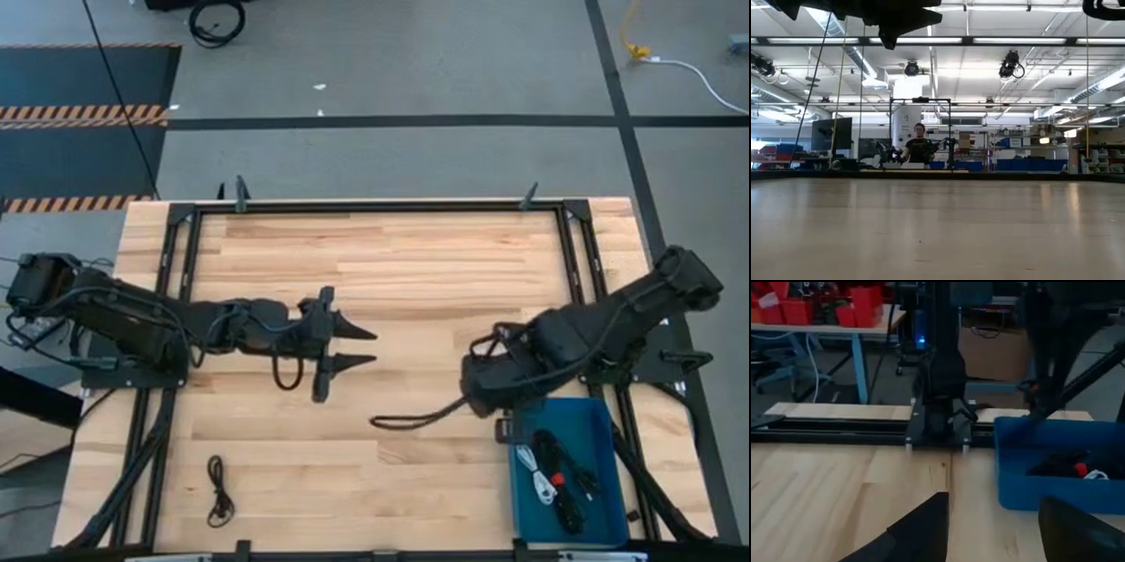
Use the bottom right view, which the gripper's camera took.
The horizontal offset in the image from the tool tip to the blue tray at (1019,489) is 56 millimeters right.
From the viewpoint of this photo, the blue tray at (1019,489) is 435 millimeters away.
